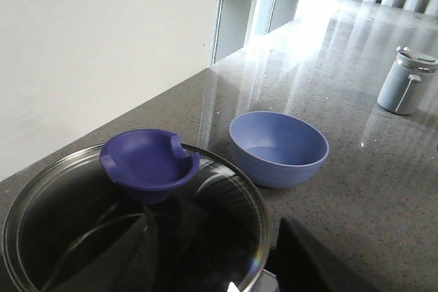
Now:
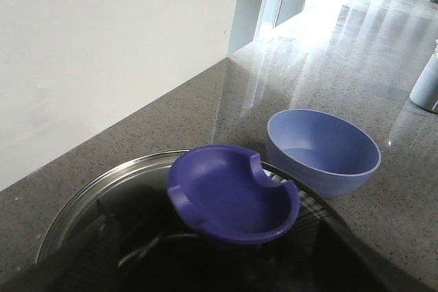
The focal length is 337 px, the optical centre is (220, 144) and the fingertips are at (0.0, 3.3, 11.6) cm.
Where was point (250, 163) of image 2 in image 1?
[171, 142]
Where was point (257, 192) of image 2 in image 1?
[173, 162]
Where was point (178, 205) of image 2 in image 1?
[108, 166]
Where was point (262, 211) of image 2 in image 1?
[173, 172]
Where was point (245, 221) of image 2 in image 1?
[157, 178]
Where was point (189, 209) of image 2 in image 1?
[114, 169]
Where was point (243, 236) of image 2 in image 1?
[151, 185]
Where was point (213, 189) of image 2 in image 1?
[139, 159]
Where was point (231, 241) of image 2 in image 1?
[140, 188]
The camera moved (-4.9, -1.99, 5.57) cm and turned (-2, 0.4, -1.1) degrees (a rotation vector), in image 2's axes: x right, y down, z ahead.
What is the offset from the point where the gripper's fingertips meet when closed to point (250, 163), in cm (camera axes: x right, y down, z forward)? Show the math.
In image 1: (171, 142)
Lens distortion: small
With the camera's turn undone = (171, 142) rotated by (2, -0.4, 1.1) degrees = (169, 129)
Shift in x = 169 - 250 = -81 px
Pixels from centre = 169 - 220 = -51 px
Depth = (focal length × move right - pixels from centre × move ahead) / shift = (337 × (-4.9) - (-51) × 5.57) / (-81) = (-1651.3 - (-284.07)) / (-81) = -1367.23 / (-81) = 16.9 cm
Right of the camera = (x - centre x) × depth / focal length = (250 - 220) × 16.9 / 337 = 1.5 cm
Down from the camera = (y - centre y) × depth / focal length = (163 - 144) × 16.9 / 337 = 1.0 cm
Offset = (right, down, depth) - fingertips = (1.5, 1.0, 16.9) - (0.0, 3.3, 11.6) = (1.5, -2.3, 5.3) cm
Between the fingers? no
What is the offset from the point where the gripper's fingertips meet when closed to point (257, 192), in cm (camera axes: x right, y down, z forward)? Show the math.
In image 1: (173, 162)
Lens distortion: small
With the camera's turn undone = (173, 162) rotated by (2, -0.4, 1.1) degrees = (170, 149)
Shift in x = 170 - 257 = -87 px
Pixels from centre = 170 - 220 = -50 px
Depth = (focal length × move right - pixels from centre × move ahead) / shift = (337 × (-4.9) - (-50) × 5.57) / (-87) = (-1651.3 - (-278.5)) / (-87) = -1372.8 / (-87) = 15.8 cm
Right of the camera = (x - centre x) × depth / focal length = (257 - 220) × 15.8 / 337 = 1.7 cm
Down from the camera = (y - centre y) × depth / focal length = (192 - 144) × 15.8 / 337 = 2.3 cm
Offset = (right, down, depth) - fingertips = (1.7, 2.3, 15.8) - (0.0, 3.3, 11.6) = (1.7, -1.0, 4.2) cm
Between the fingers? no
